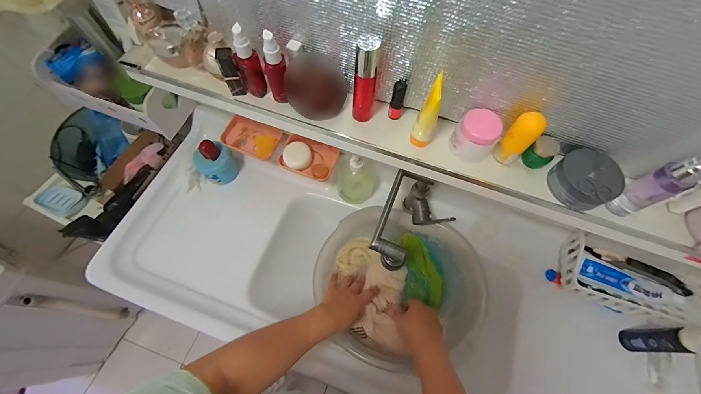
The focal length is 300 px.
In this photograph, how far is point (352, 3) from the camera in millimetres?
367

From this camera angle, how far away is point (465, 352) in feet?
1.754

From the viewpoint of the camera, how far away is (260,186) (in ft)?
2.423

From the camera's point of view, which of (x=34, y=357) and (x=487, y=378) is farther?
(x=34, y=357)

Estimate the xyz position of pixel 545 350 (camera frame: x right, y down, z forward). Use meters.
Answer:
(0.403, 0.317, 0.611)

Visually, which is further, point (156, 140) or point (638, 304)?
point (156, 140)

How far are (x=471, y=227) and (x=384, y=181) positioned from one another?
0.232 metres

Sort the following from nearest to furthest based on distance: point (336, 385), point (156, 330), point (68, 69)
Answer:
point (336, 385), point (68, 69), point (156, 330)

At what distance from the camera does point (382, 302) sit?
63.0cm

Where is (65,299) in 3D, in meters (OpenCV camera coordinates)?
(-0.851, 0.305, 0.884)

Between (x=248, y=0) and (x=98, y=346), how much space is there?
132.2 centimetres

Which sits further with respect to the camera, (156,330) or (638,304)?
(156,330)

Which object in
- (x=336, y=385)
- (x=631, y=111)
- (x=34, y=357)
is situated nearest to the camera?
(x=631, y=111)

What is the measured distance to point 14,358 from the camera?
2.688ft

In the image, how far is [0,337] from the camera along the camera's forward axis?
2.489 ft

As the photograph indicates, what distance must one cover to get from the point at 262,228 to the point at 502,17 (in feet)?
1.990

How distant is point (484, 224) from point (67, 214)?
1.053 meters

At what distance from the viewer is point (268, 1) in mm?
413

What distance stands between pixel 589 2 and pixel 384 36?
21.5 cm

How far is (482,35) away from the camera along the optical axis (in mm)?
344

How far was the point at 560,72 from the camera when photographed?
1.156ft

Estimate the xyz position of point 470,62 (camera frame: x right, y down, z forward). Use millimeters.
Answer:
(155, -174, 382)

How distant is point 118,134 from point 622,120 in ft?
3.619
